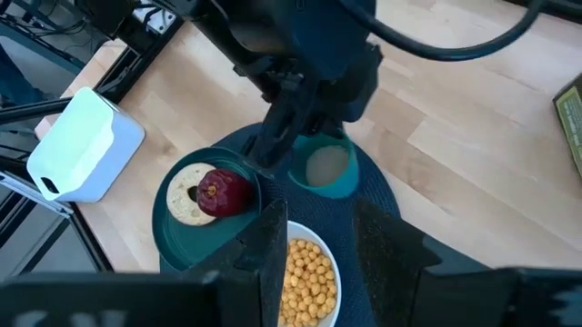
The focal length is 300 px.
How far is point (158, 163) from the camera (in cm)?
55.8
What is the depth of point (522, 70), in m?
0.38
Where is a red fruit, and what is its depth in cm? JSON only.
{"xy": [225, 192], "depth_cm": 40.4}
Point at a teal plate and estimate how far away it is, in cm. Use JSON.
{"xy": [186, 242], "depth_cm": 48.2}
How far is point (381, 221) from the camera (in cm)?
8.2
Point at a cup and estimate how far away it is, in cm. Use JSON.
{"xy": [338, 190], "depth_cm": 37.6}
